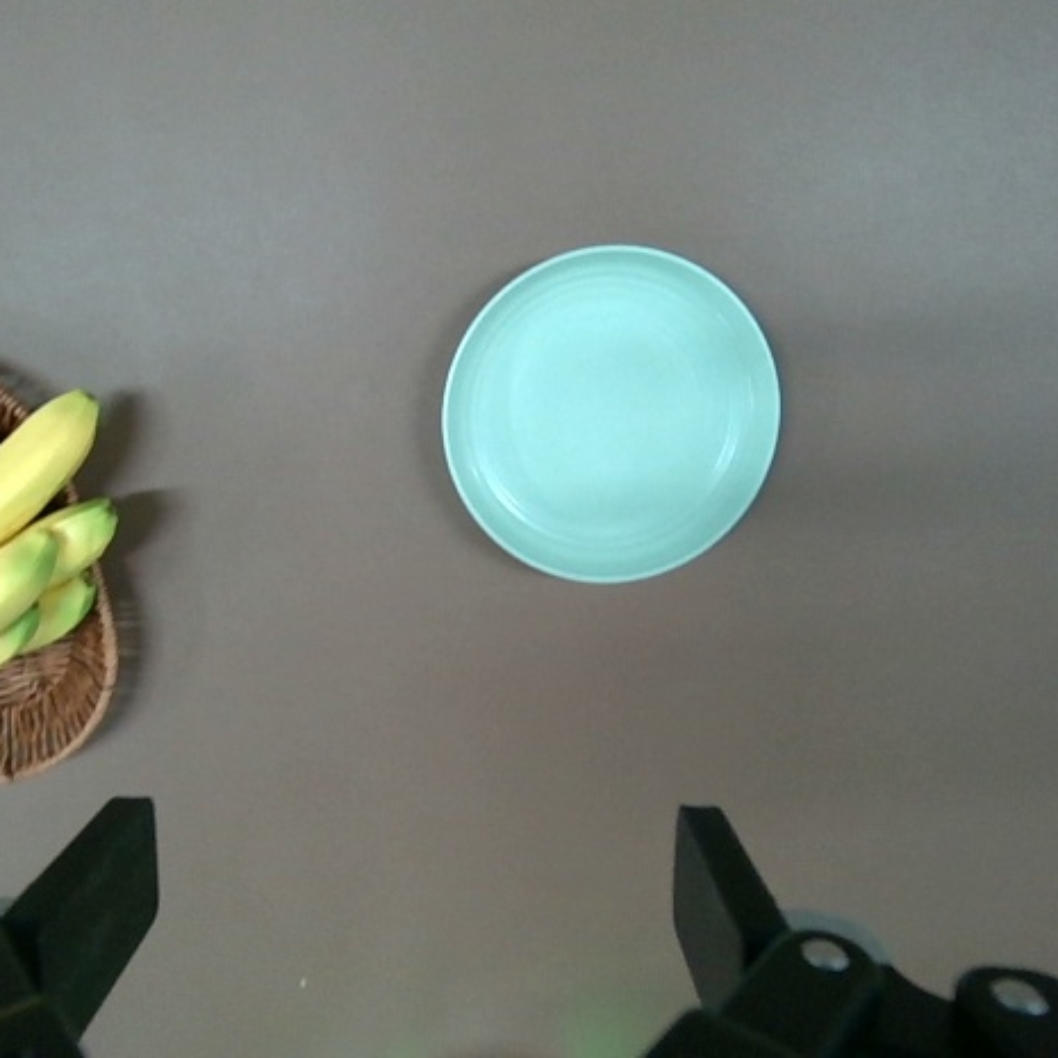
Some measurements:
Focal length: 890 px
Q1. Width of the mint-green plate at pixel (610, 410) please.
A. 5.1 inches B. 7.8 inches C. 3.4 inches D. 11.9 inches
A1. B

